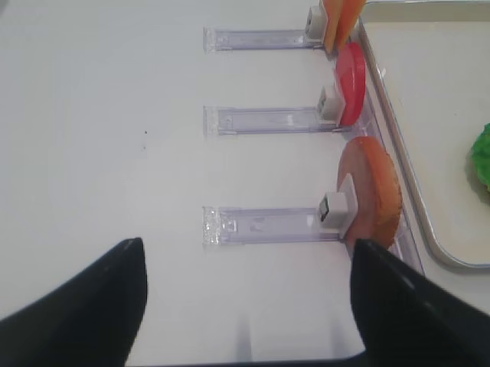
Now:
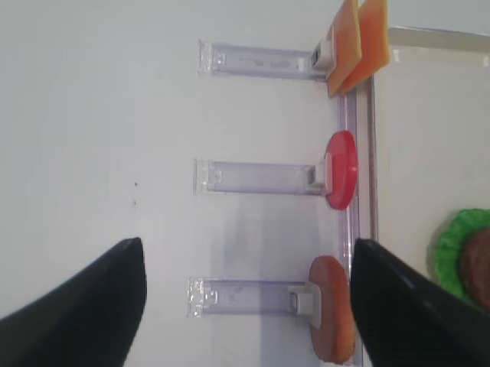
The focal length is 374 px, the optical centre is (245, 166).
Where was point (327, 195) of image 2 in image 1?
[341, 119]
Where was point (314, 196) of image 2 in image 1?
[328, 132]
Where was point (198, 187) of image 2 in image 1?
[209, 130]
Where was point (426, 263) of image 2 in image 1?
[468, 181]
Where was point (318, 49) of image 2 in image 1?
[309, 16]
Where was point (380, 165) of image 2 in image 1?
[391, 103]
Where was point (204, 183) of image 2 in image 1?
[215, 126]
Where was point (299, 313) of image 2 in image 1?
[331, 211]
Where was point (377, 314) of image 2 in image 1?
on the gripper
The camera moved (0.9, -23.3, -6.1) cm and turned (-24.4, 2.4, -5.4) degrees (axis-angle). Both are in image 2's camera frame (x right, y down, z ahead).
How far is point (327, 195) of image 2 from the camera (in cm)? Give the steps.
Same point in image 1: (341, 119)
Lens distortion: small
Without the rotation = (341, 119) rotated by (24.4, -2.4, 5.4) degrees = (351, -51)
Shift in y = -51 - 195 = -246 px
Pixels from centre = -51 - 166 = -217 px
Depth = (focal length * move down - pixels from centre * move ahead) / shift = (374 * (-23.3) - (-217) * (-6.1)) / (-246) = (-8714.2 - 1323.7) / (-246) = -10037.9 / (-246) = 40.8 cm
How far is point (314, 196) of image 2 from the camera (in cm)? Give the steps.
Same point in image 1: (328, 132)
Lens distortion: small
Without the rotation = (328, 132) rotated by (24.4, -2.4, 5.4) degrees = (333, -36)
Shift in y = -36 - 196 = -232 px
Pixels from centre = -36 - 166 = -202 px
Depth = (focal length * move down - pixels from centre * move ahead) / shift = (374 * (-23.3) - (-202) * (-6.1)) / (-232) = (-8714.2 - 1232.2) / (-232) = -9946.4 / (-232) = 42.9 cm
